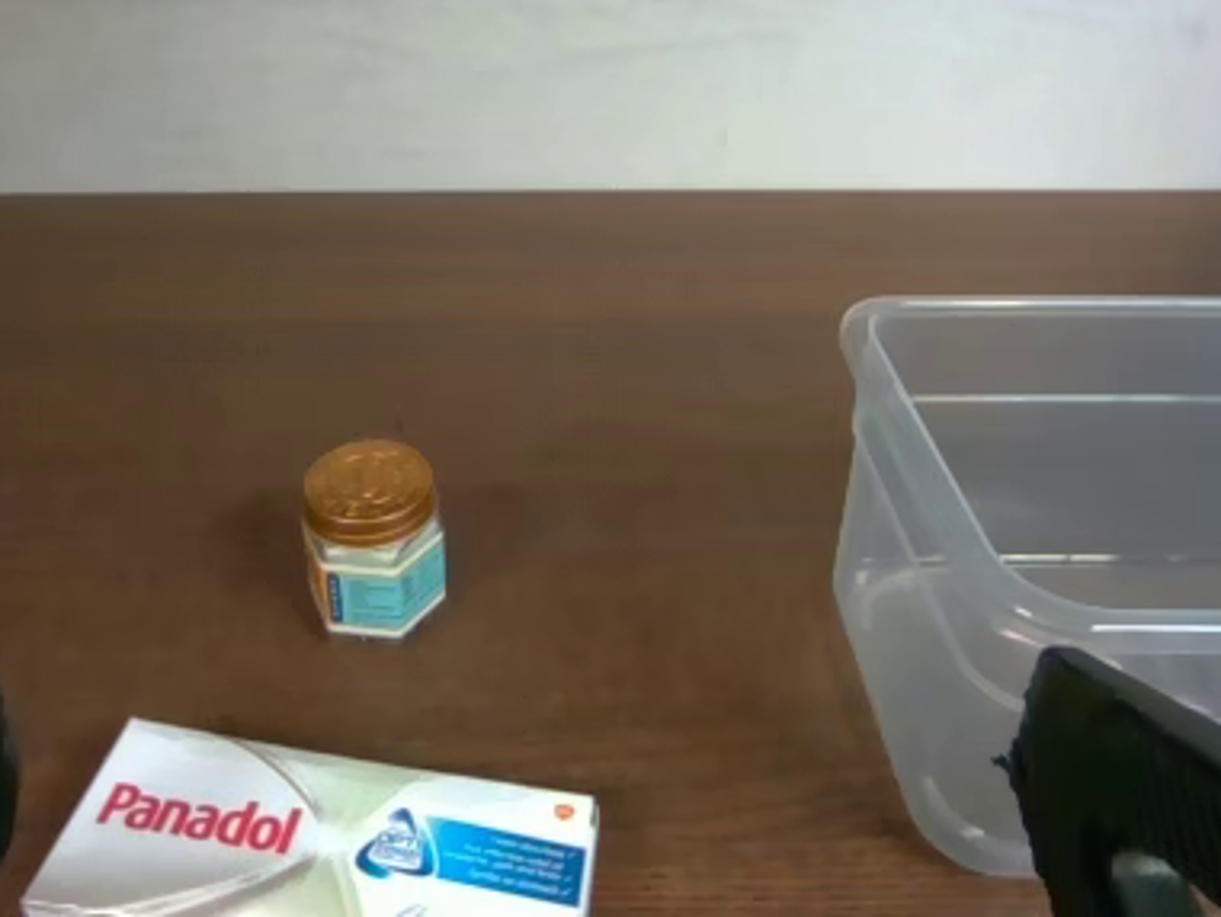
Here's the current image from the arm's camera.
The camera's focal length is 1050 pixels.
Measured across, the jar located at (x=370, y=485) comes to 41 mm.
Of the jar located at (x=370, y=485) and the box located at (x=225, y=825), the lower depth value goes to the box.
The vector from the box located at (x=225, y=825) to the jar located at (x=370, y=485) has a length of 101 mm.
